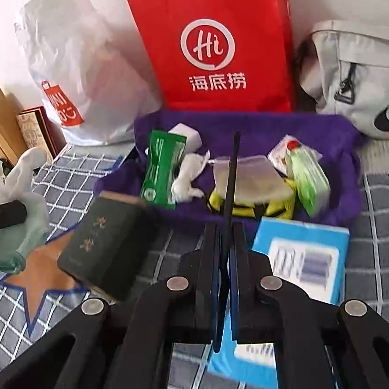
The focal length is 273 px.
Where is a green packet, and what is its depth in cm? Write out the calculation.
Position in the image: (161, 169)
Endpoints: (146, 166), (178, 171)
Size in the image = √((178 - 146)² + (171 - 166)²) = 32 px
True size ≈ 4.9 cm
Depth = focal length × true size / size in the image = 273 × 4.9 / 32 = 41.8 cm
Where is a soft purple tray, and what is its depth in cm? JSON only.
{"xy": [333, 134], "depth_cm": 37.9}
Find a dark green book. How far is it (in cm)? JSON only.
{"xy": [108, 240], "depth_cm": 27.5}
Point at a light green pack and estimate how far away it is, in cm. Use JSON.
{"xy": [307, 178], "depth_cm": 29.6}
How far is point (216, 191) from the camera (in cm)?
33.0
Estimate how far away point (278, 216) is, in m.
0.31
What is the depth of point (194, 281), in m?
0.08
